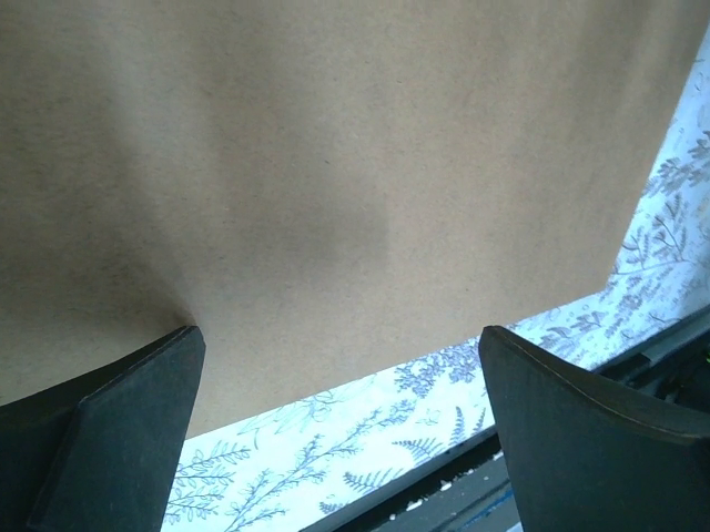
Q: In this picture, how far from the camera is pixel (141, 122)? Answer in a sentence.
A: Pixel (141, 122) lies at roughly 11.7 centimetres from the camera.
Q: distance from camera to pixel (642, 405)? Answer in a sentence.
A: The camera sees pixel (642, 405) at a depth of 8.4 centimetres.
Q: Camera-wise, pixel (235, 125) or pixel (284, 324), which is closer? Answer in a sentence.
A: Of pixel (235, 125) and pixel (284, 324), nearest the camera position is pixel (235, 125).
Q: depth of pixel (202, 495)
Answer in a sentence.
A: Looking through the camera, pixel (202, 495) is about 18.9 centimetres away.
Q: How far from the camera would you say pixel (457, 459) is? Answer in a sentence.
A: Measured from the camera, pixel (457, 459) is 29.6 centimetres away.
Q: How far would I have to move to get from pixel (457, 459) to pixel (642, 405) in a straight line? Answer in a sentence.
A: The real-world distance between pixel (457, 459) and pixel (642, 405) is approximately 23.3 centimetres.
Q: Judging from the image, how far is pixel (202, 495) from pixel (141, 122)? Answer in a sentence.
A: The vector from pixel (202, 495) to pixel (141, 122) has a length of 14.7 centimetres.
